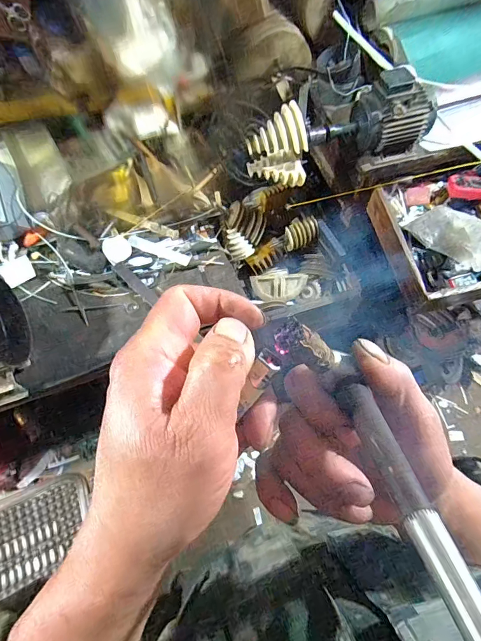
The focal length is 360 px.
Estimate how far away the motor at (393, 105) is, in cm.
84.9
